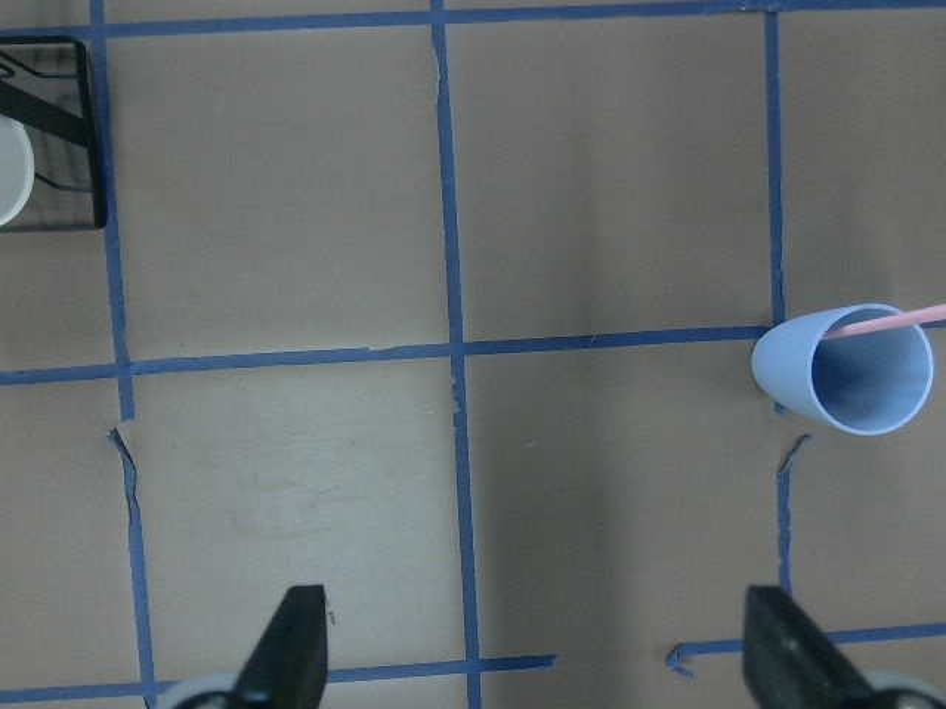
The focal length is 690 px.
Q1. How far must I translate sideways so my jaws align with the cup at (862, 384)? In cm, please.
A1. About 24.6 centimeters to the right.

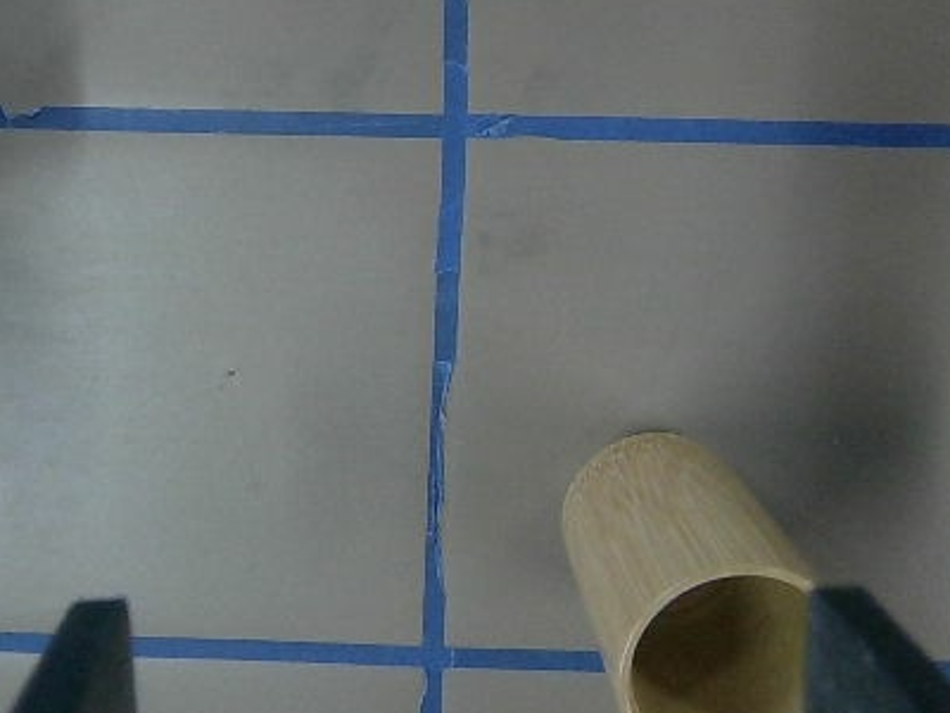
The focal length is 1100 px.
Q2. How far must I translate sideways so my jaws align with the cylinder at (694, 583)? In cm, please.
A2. About 8.8 centimeters to the right.

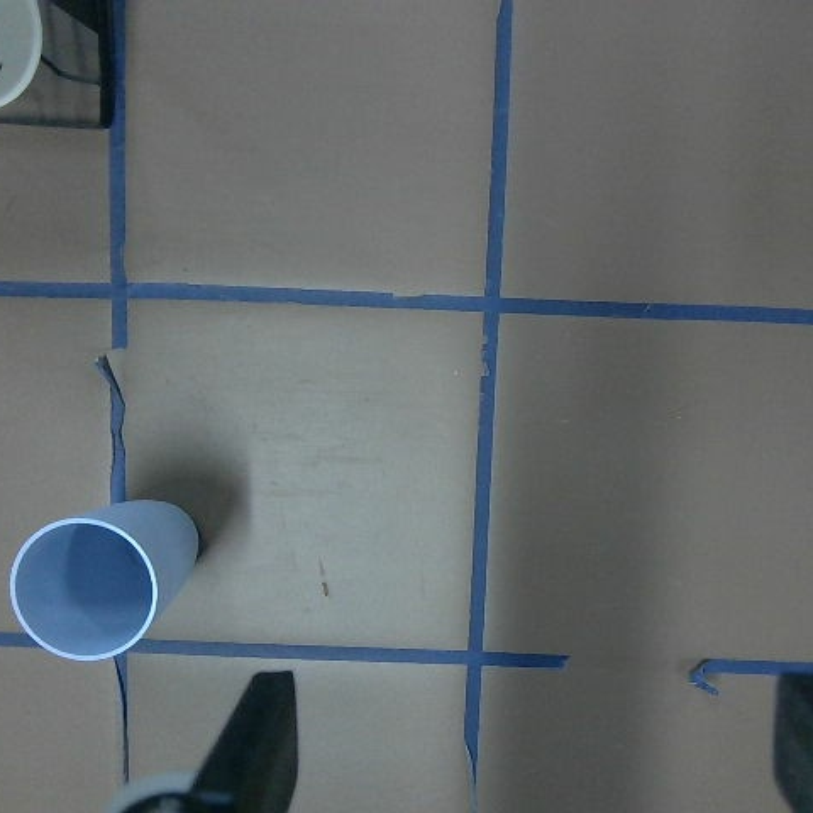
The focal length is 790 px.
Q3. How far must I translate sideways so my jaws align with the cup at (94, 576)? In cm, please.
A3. About 24.8 centimeters to the left.

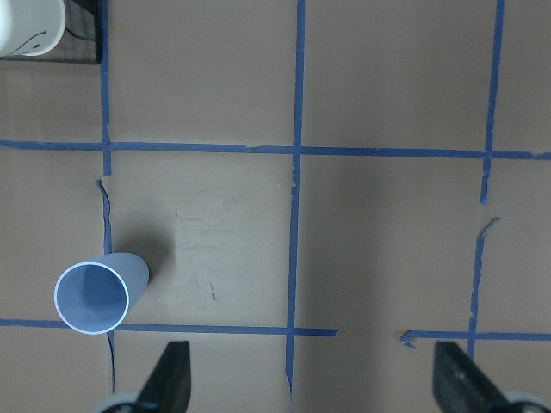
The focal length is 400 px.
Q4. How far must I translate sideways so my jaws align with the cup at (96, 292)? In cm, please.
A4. About 23.7 centimeters to the left.

